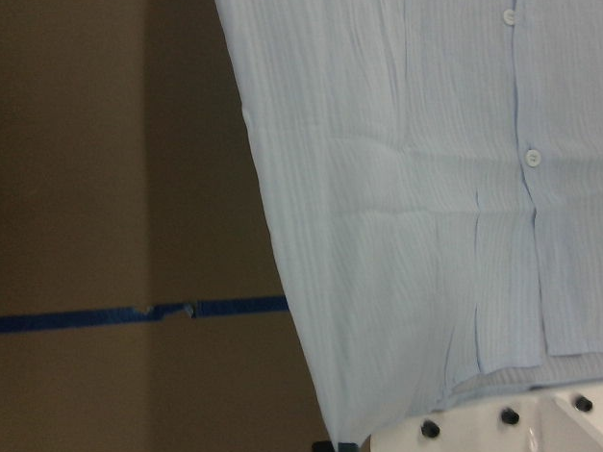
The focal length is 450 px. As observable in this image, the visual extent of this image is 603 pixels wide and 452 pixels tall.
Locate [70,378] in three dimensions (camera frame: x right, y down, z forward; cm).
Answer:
(-13.6, 9.0, 26.2)

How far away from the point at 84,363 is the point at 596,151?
34.4cm

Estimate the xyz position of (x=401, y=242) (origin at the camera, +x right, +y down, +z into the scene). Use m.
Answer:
(0.054, 0.009, 0.241)

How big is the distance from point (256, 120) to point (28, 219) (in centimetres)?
15.7

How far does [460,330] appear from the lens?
0.264 meters

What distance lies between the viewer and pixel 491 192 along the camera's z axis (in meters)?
0.275

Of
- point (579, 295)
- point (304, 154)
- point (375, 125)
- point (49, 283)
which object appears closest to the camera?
point (304, 154)

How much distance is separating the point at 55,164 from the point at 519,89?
287mm

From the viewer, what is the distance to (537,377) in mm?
279

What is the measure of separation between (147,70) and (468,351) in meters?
0.261

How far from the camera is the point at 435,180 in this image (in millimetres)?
261

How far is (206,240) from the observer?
0.282 metres

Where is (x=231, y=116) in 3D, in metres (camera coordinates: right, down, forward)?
(-0.045, -0.071, 0.290)

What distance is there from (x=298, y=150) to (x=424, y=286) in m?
0.106

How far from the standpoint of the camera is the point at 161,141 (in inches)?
11.03

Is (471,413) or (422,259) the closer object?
(422,259)

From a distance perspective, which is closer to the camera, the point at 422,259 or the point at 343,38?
the point at 343,38

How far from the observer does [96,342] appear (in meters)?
0.267

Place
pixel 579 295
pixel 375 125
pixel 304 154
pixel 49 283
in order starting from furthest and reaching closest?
pixel 579 295
pixel 49 283
pixel 375 125
pixel 304 154

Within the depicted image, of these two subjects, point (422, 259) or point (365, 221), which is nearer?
point (365, 221)

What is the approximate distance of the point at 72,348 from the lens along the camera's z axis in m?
0.264

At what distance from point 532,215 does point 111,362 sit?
0.274 metres

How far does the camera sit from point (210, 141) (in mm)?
286
